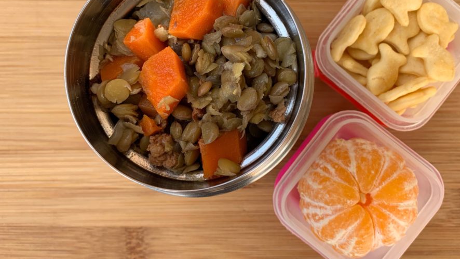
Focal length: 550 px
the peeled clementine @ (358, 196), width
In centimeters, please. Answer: 5 centimeters
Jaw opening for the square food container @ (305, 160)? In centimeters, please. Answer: 6 centimeters
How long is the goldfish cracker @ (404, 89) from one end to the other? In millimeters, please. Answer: 21 millimeters
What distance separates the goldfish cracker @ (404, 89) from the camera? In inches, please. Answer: 9 inches
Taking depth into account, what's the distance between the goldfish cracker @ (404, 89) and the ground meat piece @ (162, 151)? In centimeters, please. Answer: 10 centimeters
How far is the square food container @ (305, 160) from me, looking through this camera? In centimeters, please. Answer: 23 centimeters
